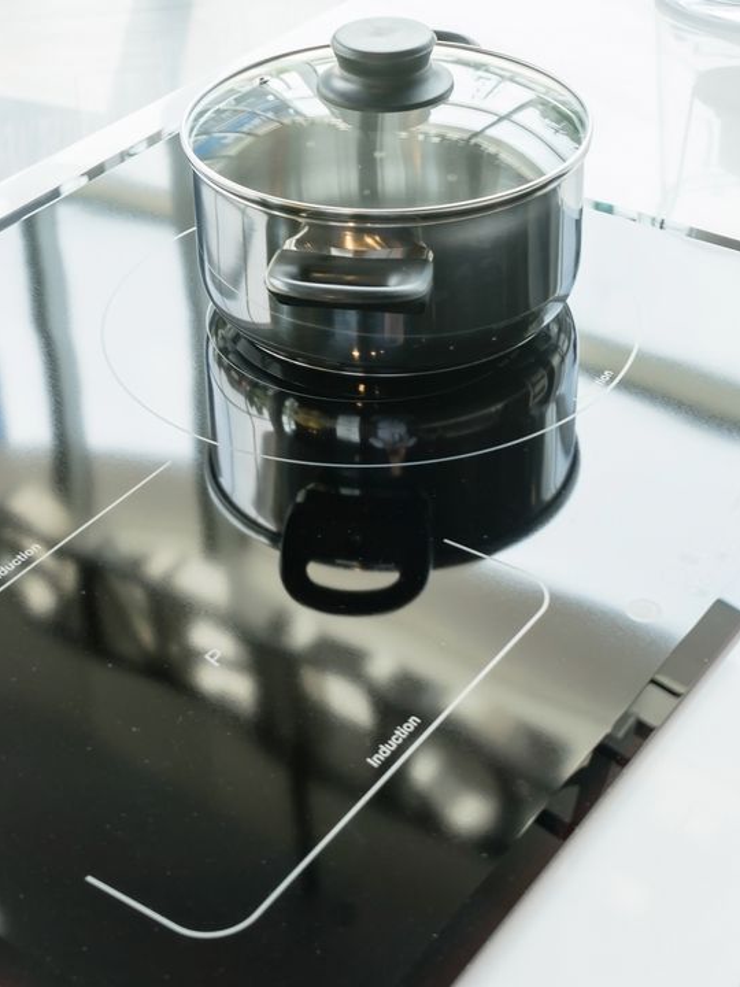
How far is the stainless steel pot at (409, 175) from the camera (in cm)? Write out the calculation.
Opposite edges: (180, 139), (590, 139)
Real size ≈ 21.1 cm
Size in pixels = 590 - 180 = 410 px
Focal length ≈ 1580 px
Distance from the camera = focal length × real size / size in pixels = 1580 × 21.1 / 410 = 81.3 cm
